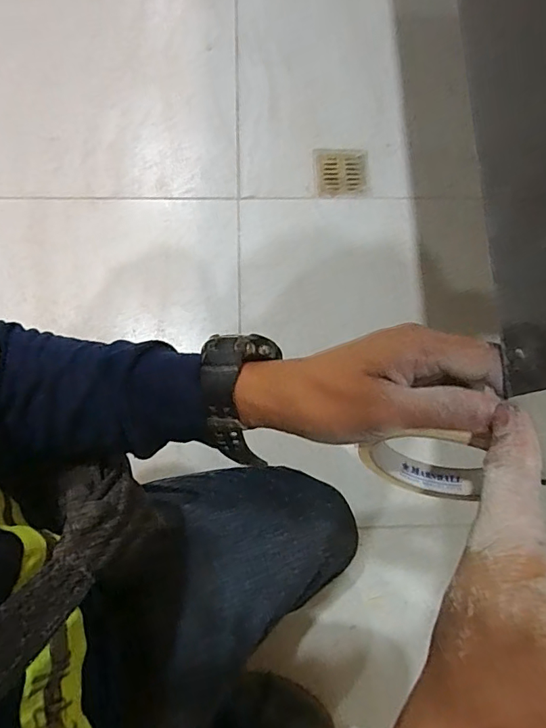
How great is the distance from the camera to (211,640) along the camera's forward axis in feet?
1.492

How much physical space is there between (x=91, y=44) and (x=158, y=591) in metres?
1.064

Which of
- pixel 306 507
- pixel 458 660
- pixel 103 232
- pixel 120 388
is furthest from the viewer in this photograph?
pixel 103 232

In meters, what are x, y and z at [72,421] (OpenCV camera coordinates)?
(-0.134, 0.039, 0.313)

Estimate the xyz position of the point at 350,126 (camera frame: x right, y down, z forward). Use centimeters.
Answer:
(15.4, -47.8, 93.4)

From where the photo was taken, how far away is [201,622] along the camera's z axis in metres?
0.459

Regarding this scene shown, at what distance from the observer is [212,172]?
900mm

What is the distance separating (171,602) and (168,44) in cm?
103.2

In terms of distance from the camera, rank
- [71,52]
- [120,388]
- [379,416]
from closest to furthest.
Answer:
1. [379,416]
2. [120,388]
3. [71,52]

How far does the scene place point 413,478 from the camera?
12.63 inches

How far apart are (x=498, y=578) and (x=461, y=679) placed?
0.040 metres

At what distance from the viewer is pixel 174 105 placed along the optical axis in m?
0.925

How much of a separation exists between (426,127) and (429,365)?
0.863m

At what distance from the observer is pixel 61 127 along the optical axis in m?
0.917

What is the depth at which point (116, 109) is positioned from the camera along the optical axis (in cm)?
92.9

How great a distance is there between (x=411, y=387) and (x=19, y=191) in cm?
89.9

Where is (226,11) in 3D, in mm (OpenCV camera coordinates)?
(-98, -750, 976)

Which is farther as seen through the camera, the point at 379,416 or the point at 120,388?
the point at 120,388

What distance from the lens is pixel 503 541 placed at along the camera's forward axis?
0.629 feet

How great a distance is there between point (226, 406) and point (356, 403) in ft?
0.277

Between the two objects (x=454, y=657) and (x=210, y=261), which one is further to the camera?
(x=210, y=261)

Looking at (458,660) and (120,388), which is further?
(120,388)

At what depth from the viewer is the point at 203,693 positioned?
1.421 feet
